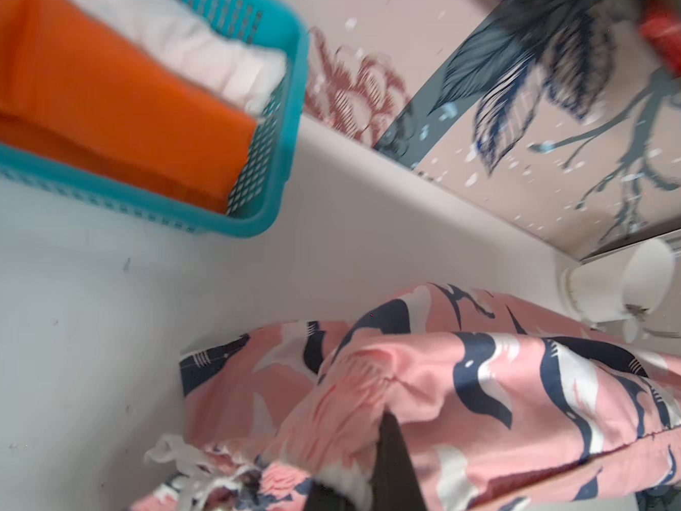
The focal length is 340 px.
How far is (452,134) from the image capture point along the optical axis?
0.518 m

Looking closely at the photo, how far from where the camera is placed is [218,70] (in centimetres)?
33.2

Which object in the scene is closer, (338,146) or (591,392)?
(591,392)

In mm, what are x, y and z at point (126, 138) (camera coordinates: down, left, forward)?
(-83, 160, 271)

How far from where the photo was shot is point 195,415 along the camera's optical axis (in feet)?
0.985

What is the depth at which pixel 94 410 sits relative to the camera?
0.282 metres

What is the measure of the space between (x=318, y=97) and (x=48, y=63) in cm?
29.5

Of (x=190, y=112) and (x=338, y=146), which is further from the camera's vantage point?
(x=338, y=146)

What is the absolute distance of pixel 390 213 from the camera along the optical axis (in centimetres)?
49.9

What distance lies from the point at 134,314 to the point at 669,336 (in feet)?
2.991

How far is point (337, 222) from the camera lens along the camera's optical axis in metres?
0.446

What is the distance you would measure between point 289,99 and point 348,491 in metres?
0.322

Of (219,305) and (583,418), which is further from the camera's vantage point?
(219,305)

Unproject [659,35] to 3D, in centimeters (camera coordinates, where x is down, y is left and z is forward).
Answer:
(-13.8, -21.5, 20.2)

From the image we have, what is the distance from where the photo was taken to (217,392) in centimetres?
30.3

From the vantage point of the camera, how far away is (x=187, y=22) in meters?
0.324

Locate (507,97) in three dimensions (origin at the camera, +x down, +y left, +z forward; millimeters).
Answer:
(-211, -239, 456)

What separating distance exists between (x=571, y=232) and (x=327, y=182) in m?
0.594

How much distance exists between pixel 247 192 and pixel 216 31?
19.8 cm

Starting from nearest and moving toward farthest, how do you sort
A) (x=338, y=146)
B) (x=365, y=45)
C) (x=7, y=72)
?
(x=7, y=72) → (x=365, y=45) → (x=338, y=146)

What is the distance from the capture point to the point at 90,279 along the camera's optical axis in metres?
0.303

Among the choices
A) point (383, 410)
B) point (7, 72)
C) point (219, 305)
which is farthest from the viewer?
point (219, 305)

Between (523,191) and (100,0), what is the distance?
0.645 m
